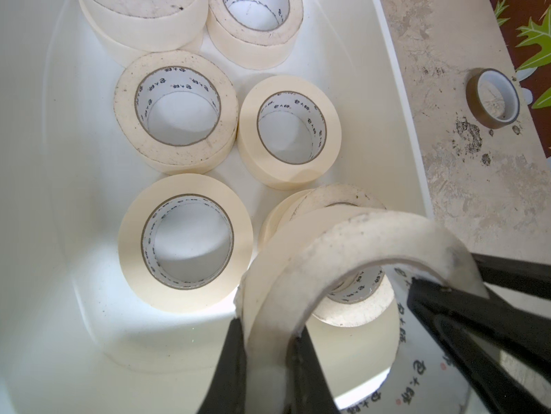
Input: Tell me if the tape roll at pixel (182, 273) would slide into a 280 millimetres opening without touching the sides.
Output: yes
